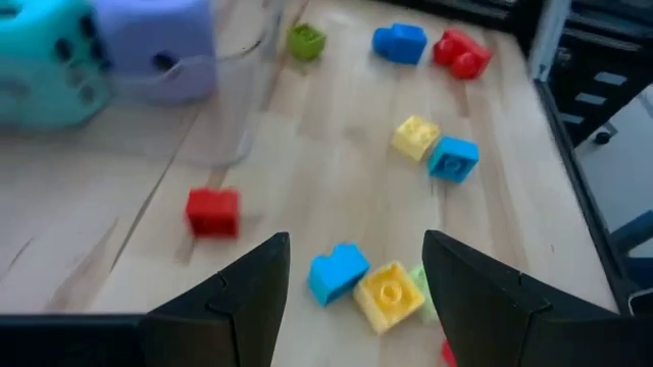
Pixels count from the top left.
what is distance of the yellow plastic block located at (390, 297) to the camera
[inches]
Close to 8.2 in.
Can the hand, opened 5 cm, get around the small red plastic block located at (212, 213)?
Yep.
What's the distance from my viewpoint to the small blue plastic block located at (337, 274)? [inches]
Around 7.7 in.
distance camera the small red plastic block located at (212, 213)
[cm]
That's 20.6 cm.
